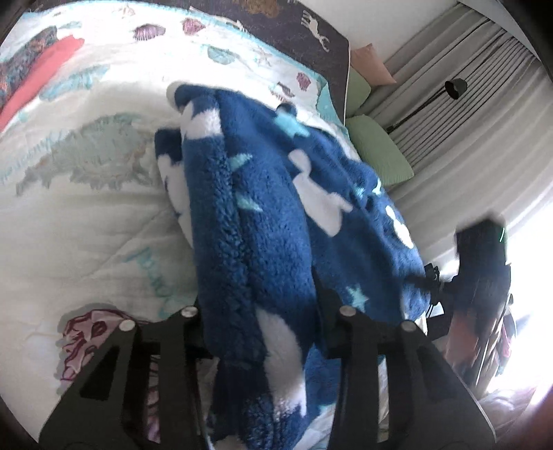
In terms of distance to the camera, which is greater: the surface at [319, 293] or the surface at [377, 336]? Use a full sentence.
Comparing the surface at [319, 293] with the surface at [377, 336], the object at greater depth is the surface at [319, 293].
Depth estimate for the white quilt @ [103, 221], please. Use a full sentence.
From where the picture was taken, the white quilt @ [103, 221] is about 104 mm away.
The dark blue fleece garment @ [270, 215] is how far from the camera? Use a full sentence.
The distance from the camera to the dark blue fleece garment @ [270, 215] comes out to 104 mm.
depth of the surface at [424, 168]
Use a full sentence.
The camera sees the surface at [424, 168] at a depth of 1032 mm.
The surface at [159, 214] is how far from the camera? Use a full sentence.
The surface at [159, 214] lies at roughly 130 mm from the camera.
